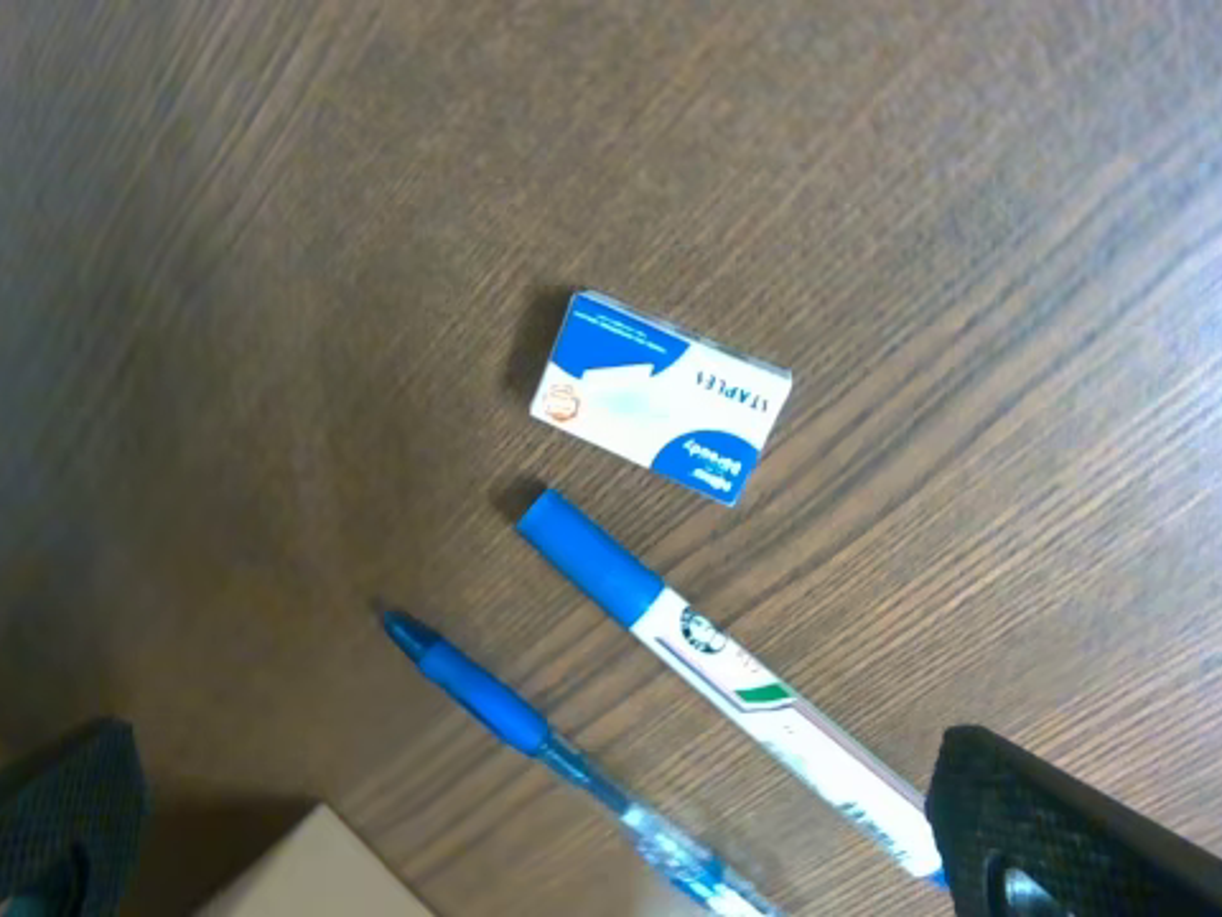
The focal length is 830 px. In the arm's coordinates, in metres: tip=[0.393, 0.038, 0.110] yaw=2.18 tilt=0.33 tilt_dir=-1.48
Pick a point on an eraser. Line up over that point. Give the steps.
Eraser: pixel (668, 398)
Going straight down, the gripper lands at: (679, 477)
Gap right in the picture ≈ -0.001 m
Gap up in the picture ≈ 0.023 m
Picture right, in the arm's axes = (cos(yaw), sin(yaw)) = (cos(2.18), sin(2.18)) = (-0.572, 0.820)
Picture up, in the arm's axes = (-sin(yaw), cos(yaw)) = (-0.820, -0.572)
Move = gap right × picture right + gap up × picture up = -0.001 × (-0.572, 0.820) + 0.023 × (-0.820, -0.572) = (-0.018, -0.014) m
Target = tip + move = (0.393, 0.038) + (-0.018, -0.014) = (0.375, 0.024) m
Distance to move = √((-0.018)² + (-0.014)²) = 0.023 m
Lined up already (within 0.02 m)? 0.023 ≥ 0.02, so no
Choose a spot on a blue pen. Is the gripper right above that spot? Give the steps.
Blue pen: pixel (681, 857)
Going straight down, the gripper lands at: (679, 477)
Gap right in the picture ≈ 0.007 m
Gap up in the picture ≈ -0.107 m
Picture right, in the arm's axes = (cos(yaw), sin(yaw)) = (cos(2.18), sin(2.18)) = (-0.572, 0.820)
Picture up, in the arm's axes = (-sin(yaw), cos(yaw)) = (-0.820, -0.572)
Move = gap right × picture right + gap up × picture up = 0.007 × (-0.572, 0.820) + (-0.107) × (-0.820, -0.572) = (0.084, 0.067) m
Target = tip + move = (0.393, 0.038) + (0.084, 0.067) = (0.477, 0.105) m
Distance to move = √(0.084² + 0.067²) = 0.107 m
Lined up (within 0.02 m)? 0.107 ≥ 0.02, so no
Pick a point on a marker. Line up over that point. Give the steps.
Marker: pixel (770, 711)
Going straight down, the gripper lands at: (679, 477)
Gap right in the picture ≈ 0.027 m
Gap up in the picture ≈ -0.053 m
Picture right, in the arm's axes = (cos(yaw), sin(yaw)) = (cos(2.18), sin(2.18)) = (-0.572, 0.820)
Picture up, in the arm's axes = (-sin(yaw), cos(yaw)) = (-0.820, -0.572)
Move = gap right × picture right + gap up × picture up = 0.027 × (-0.572, 0.820) + (-0.053) × (-0.820, -0.572) = (0.028, 0.052) m
Target = tip + move = (0.393, 0.038) + (0.028, 0.052) = (0.421, 0.090) m
Distance to move = √(0.028² + 0.052²) = 0.059 m
Lined up already (within 0.02 m)? 0.059 ≥ 0.02, so no
